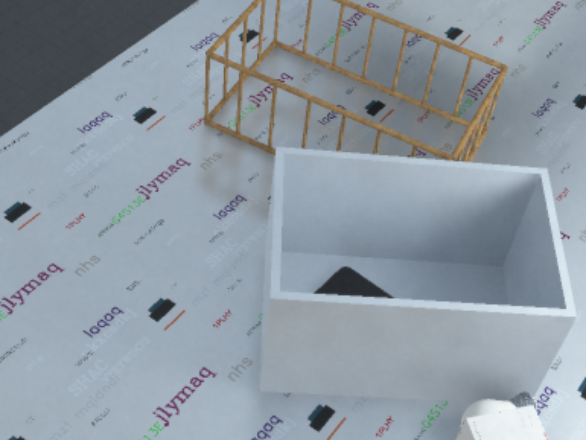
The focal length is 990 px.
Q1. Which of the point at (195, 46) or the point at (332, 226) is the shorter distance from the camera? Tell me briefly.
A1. The point at (332, 226) is closest.

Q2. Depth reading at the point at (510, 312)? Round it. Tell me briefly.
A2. The point at (510, 312) sits about 0.95m away.

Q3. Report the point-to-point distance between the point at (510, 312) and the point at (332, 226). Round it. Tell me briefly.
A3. Looks like 0.27m.

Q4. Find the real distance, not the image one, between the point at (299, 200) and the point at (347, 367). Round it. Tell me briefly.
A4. It comes to 0.20m.

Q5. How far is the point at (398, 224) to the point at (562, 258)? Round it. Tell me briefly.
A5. It comes to 0.21m.

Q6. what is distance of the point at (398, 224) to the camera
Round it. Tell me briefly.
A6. Its depth is about 1.15m.

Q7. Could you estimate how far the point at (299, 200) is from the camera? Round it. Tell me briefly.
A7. Close to 1.12m.

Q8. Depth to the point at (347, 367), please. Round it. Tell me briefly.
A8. 1.03m from the camera.

